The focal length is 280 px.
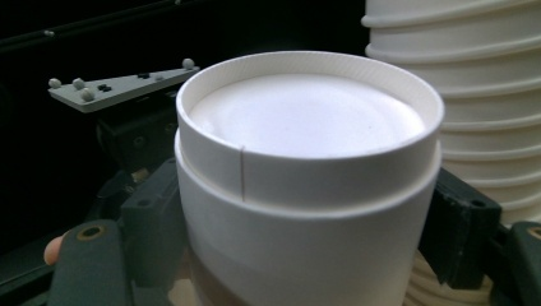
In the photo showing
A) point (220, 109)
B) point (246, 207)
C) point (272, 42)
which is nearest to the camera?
point (246, 207)

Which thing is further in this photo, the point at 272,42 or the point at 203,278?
the point at 272,42

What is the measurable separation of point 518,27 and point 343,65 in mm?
59

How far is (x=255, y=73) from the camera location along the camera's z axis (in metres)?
0.092

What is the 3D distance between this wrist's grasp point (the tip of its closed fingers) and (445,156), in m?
0.065

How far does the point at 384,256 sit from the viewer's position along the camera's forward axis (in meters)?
0.062

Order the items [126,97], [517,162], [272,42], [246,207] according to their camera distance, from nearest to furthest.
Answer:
1. [246,207]
2. [517,162]
3. [126,97]
4. [272,42]

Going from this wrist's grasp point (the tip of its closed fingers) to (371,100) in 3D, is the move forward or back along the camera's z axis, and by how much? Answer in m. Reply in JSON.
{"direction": "back", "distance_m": 0.032}

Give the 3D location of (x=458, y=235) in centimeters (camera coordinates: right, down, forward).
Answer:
(4.8, 2.1, 7.0)

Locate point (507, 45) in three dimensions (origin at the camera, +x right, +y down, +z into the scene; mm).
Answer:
(79, -36, 92)

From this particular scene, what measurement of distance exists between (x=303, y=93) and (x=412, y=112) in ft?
0.102

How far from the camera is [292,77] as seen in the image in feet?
0.302

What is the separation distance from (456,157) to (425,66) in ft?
0.130

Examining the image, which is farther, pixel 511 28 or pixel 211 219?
pixel 511 28

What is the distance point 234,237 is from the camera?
60 mm

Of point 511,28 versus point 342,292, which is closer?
point 342,292

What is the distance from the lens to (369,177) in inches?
2.06

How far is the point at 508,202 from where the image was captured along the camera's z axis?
119mm

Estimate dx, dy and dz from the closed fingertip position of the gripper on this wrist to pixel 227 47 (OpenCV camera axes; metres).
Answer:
(-0.190, -0.455, 1.072)

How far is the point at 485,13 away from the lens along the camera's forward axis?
9.2 centimetres

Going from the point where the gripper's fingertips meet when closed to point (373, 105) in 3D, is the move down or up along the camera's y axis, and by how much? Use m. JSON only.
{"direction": "up", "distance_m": 0.020}

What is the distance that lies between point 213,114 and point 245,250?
0.123 feet

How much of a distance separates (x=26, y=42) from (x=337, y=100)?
1225mm

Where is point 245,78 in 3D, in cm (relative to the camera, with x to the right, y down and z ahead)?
(-0.8, -2.4, 9.1)

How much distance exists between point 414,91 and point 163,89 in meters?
0.133

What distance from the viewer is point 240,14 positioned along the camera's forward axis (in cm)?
116.8

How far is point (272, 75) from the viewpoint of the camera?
0.093 metres
